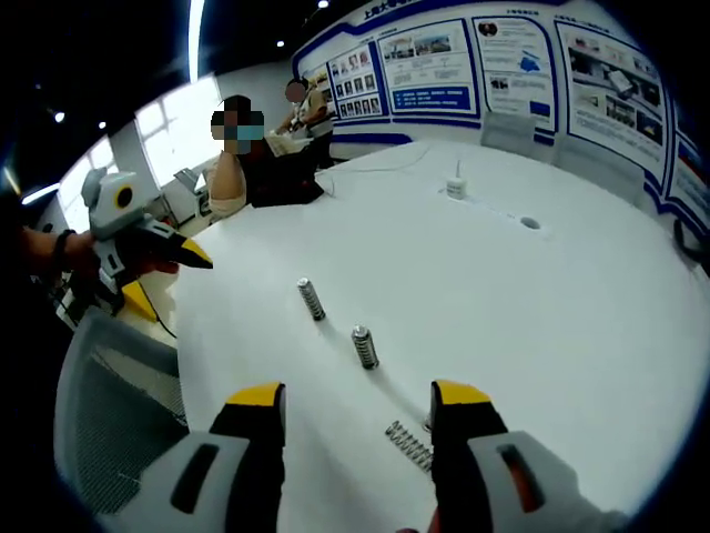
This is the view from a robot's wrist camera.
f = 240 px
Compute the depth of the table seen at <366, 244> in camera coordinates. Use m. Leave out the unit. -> 0.366
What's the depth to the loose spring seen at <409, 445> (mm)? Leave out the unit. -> 146
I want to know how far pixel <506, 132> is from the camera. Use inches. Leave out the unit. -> 50.4
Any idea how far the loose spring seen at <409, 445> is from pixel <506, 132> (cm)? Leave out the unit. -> 199.7
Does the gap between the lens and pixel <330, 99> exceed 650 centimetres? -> no
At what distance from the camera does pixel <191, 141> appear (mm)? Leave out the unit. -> 2756
